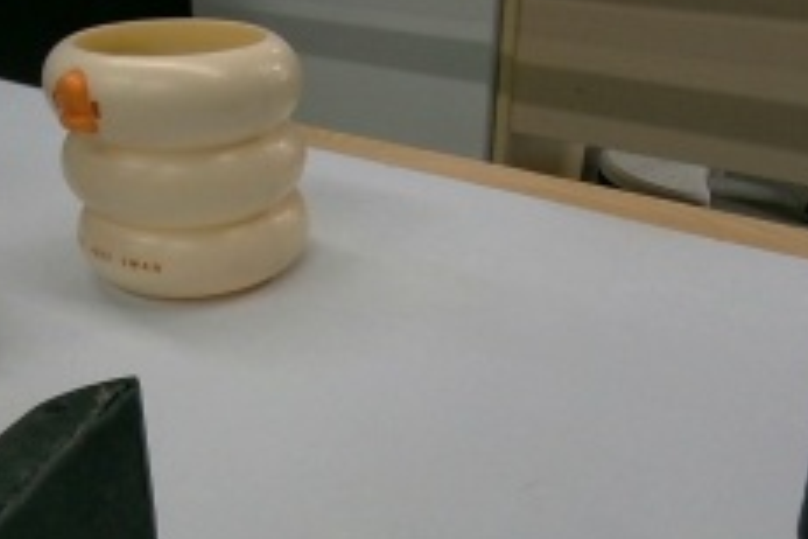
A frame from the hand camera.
If an object sitting exactly at the photo's centre swapped places with the cup, which way would the cup move, left or right?
[A] right
[B] left
Answer:
[A] right
From the viewpoint of someone looking out from the camera, is the cup on their right or left?
[A] right
[B] left
Answer:
[B] left
